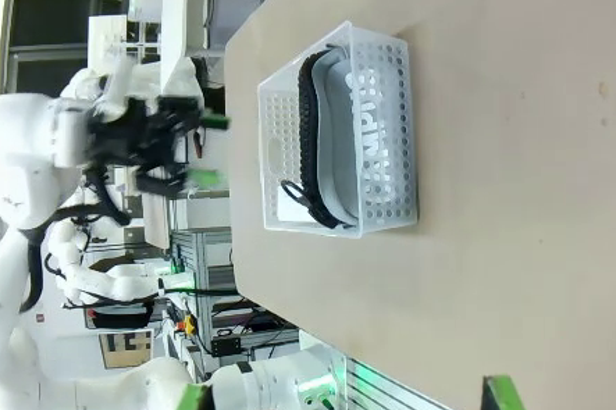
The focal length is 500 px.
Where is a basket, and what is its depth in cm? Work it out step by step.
Pixel: (384, 131)
Endpoints: (329, 32), (341, 236)
Size in the image = sqrt((341 - 329)**2 + (236 - 32)**2) = 204 px
Actual size ~ 21.3 cm
Distance from the camera = focal length * actual size / size in the image = 500 * 21.3 / 204 = 52.2 cm
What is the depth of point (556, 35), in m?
0.323
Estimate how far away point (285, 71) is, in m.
0.625
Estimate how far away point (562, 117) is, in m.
0.331
